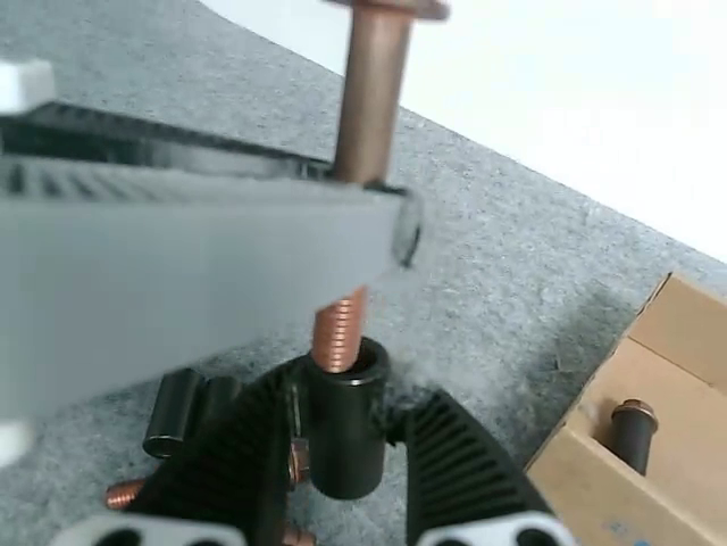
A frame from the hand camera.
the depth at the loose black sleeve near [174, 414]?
205 millimetres.
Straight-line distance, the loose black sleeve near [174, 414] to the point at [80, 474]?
39 millimetres.
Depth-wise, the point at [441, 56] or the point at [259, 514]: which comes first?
The point at [259, 514].
